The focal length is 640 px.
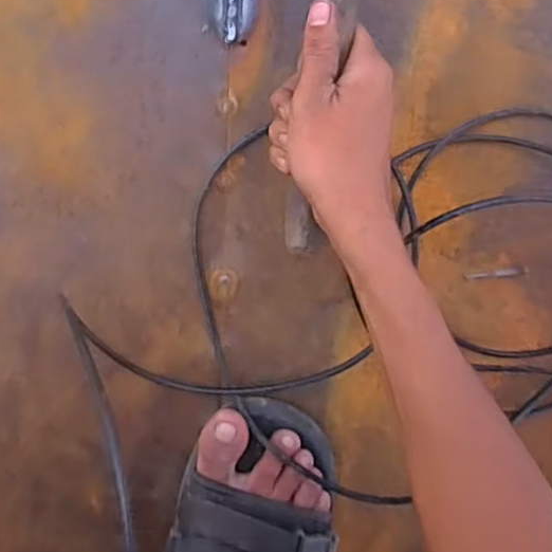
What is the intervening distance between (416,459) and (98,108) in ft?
0.976

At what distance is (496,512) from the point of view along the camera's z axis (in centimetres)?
34.6

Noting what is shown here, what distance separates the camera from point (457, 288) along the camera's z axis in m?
0.517

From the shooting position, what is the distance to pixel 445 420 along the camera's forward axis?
0.356m

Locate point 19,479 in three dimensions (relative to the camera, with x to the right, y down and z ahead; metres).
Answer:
(-0.200, 0.150, 0.527)

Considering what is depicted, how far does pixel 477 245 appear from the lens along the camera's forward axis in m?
0.511

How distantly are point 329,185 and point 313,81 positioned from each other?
0.196 ft

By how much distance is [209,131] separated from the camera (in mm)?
452

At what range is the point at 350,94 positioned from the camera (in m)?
0.358

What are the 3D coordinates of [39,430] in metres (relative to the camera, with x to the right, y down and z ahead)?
(-0.181, 0.111, 0.509)

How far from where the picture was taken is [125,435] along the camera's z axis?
0.513 m

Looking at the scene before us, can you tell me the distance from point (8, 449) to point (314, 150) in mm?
340

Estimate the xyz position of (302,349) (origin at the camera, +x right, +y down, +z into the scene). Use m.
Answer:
(0.018, 0.049, 0.515)

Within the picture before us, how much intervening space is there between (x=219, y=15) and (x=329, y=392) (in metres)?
0.300

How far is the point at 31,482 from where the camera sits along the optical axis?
0.529 metres

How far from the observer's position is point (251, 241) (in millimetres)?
483

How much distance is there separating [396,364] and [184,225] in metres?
0.189
